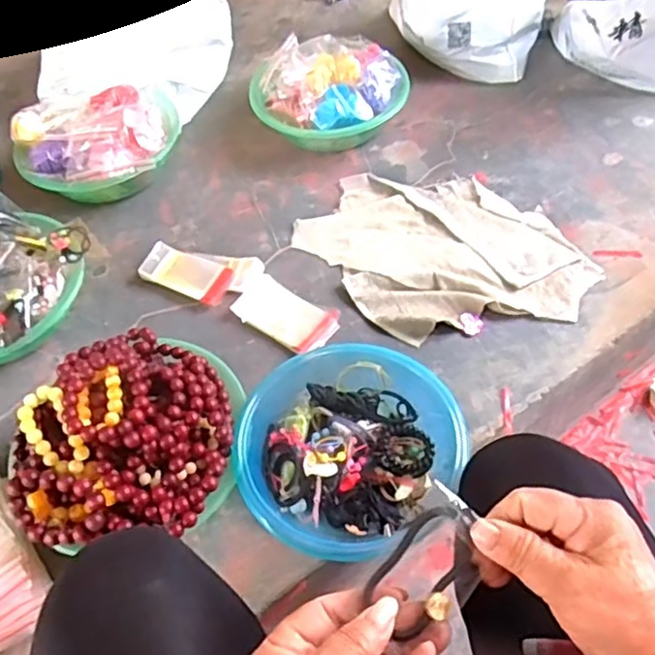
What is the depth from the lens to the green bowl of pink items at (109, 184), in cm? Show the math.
Edge pixels: (21, 177), (179, 115)
Real size parallel to the image plane: about 25.0 cm
Size in pixels = sqrt((179 - 21)^2 + (177 - 115)^2) = 170 px
Focal length: about 660 px
Depth = focal length * real size / size in pixels = 660 * 25.0 / 170 = 97.1 cm
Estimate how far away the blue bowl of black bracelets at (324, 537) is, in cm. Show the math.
Edge pixels: (233, 448), (470, 448)
Real size parallel to the image plane: about 24.5 cm
Size in pixels = 470 - 233 = 237 px
Depth = focal length * real size / size in pixels = 660 * 24.5 / 237 = 68.2 cm
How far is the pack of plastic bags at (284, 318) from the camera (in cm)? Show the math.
Edge pixels: (242, 292), (330, 338)
Real size parallel to the image plane: about 12.4 cm
Size in pixels = sqrt((330 - 242)^2 + (338 - 292)^2) = 99 px
Depth = focal length * real size / size in pixels = 660 * 12.4 / 99 = 82.7 cm
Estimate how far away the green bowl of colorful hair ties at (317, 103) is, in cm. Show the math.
Edge pixels: (248, 91), (410, 91)
Real size parallel to the image plane: about 25.1 cm
Size in pixels = 410 - 248 = 162 px
Depth = focal length * real size / size in pixels = 660 * 25.1 / 162 = 102.3 cm
